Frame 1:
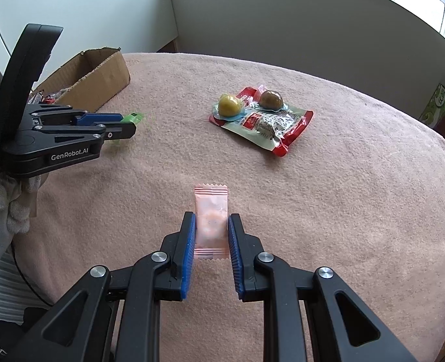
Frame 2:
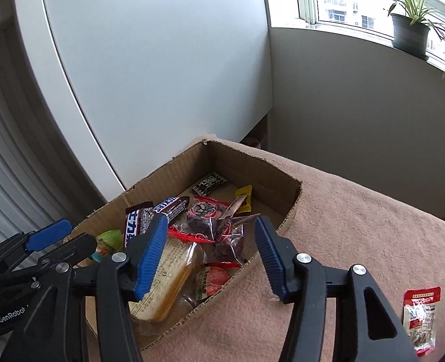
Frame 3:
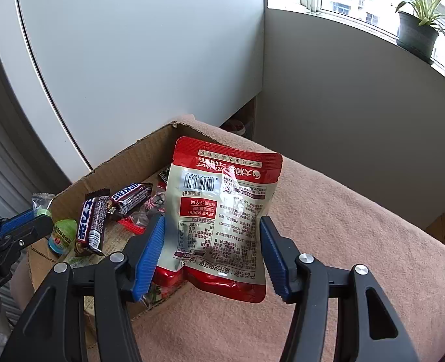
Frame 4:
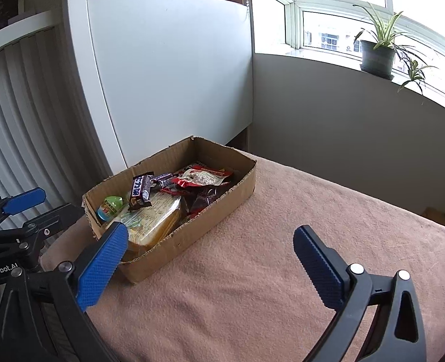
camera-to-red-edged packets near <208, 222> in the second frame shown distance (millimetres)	218
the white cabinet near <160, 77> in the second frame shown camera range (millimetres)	292
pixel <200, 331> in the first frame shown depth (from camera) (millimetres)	119
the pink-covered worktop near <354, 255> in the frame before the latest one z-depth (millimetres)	190
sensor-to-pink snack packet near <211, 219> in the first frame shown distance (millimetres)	120
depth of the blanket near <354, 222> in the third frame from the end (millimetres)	227
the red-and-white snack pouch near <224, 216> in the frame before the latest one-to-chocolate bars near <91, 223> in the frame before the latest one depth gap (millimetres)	45
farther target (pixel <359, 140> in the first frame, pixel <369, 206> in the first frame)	pixel <359, 140> in the first frame
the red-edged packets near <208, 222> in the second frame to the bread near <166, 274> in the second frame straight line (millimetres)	74
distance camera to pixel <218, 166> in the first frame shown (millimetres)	192
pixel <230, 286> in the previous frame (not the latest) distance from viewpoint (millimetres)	100
